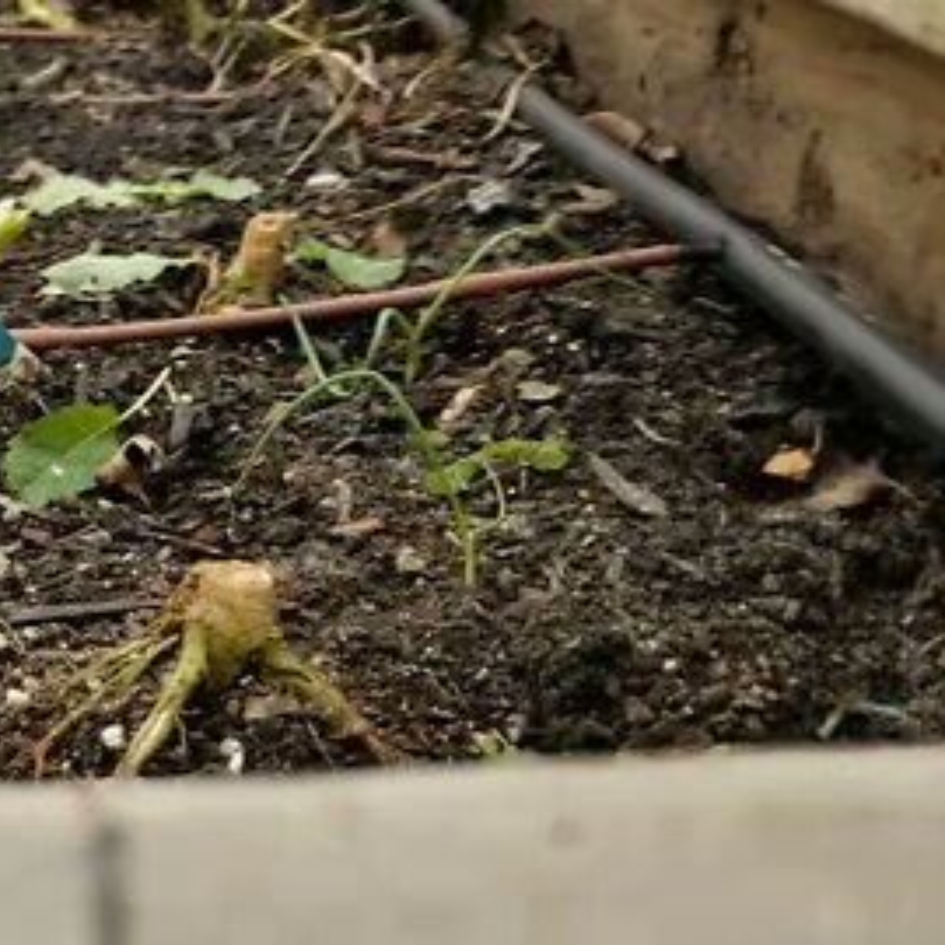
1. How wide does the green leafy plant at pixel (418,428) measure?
about 0.12m
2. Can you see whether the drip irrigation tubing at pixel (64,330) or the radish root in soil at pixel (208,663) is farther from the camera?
the drip irrigation tubing
